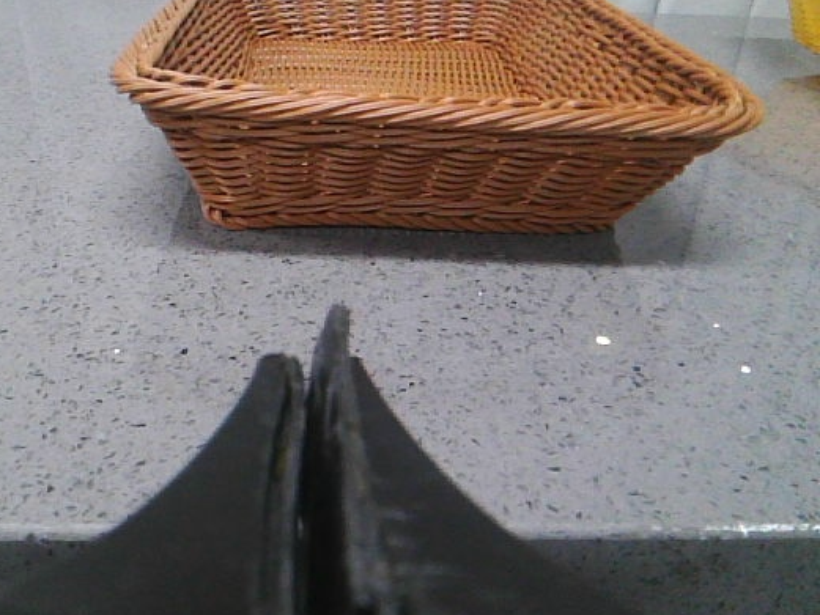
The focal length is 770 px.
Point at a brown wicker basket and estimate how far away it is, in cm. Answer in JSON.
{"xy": [427, 114], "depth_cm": 26.6}
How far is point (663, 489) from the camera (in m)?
0.20
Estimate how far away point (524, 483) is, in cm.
20.5
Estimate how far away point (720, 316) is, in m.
0.28
